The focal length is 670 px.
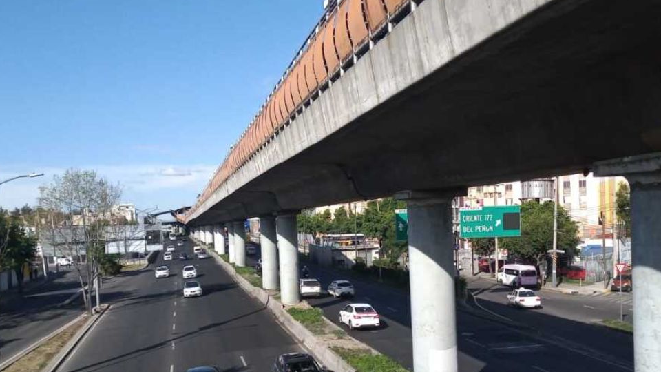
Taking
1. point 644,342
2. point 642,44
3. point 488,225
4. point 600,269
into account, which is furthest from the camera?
point 600,269

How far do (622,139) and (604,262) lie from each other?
1694 inches

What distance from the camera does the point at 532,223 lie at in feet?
193

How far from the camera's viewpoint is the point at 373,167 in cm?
1932

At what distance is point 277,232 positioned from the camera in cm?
4067

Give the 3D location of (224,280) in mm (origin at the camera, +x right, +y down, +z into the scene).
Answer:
(-9866, 8856, 63418)

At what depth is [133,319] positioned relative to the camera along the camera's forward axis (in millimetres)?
39759

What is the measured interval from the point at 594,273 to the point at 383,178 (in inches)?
1771

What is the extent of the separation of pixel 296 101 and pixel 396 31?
7885 mm

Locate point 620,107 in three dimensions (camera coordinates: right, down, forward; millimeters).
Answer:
(4000, -1077, 9083)

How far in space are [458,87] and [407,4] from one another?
4.61 ft

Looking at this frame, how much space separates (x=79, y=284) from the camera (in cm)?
6814

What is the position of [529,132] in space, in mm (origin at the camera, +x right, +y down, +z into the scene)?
(3482, -932, 11576)

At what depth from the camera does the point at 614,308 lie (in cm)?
4198

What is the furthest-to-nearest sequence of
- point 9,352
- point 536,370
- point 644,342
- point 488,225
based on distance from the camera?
point 488,225 > point 9,352 > point 536,370 > point 644,342

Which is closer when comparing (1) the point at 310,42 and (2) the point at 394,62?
(2) the point at 394,62

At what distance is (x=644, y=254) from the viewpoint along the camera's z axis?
9250 millimetres

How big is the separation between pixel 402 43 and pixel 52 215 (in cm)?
4182

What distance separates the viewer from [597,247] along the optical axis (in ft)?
214

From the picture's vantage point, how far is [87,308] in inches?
1673

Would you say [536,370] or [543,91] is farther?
[536,370]

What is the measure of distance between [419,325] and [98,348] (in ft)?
61.6

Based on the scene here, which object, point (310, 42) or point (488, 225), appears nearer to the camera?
point (310, 42)
